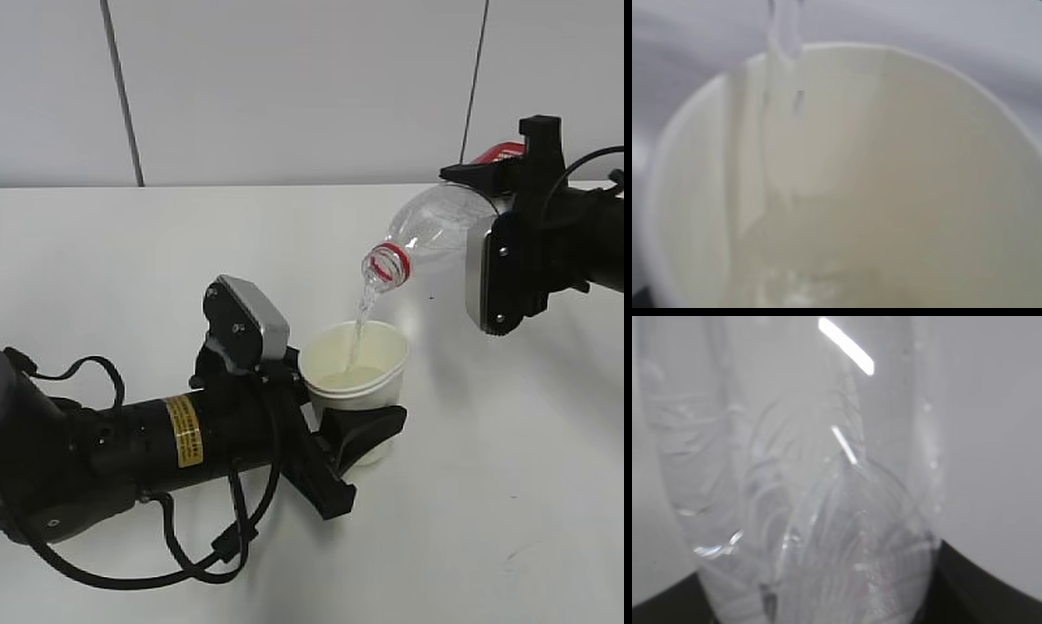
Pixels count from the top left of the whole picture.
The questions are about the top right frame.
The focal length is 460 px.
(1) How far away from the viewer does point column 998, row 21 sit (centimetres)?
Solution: About 44 centimetres from the camera.
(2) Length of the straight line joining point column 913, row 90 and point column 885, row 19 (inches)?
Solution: approx 12 inches
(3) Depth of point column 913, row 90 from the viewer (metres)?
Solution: 0.11 metres.
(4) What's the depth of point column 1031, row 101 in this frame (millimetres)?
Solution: 315 millimetres, roughly.
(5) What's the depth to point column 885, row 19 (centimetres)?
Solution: Depth: 41 centimetres.
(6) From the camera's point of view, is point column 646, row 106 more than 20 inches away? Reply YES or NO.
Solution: NO.
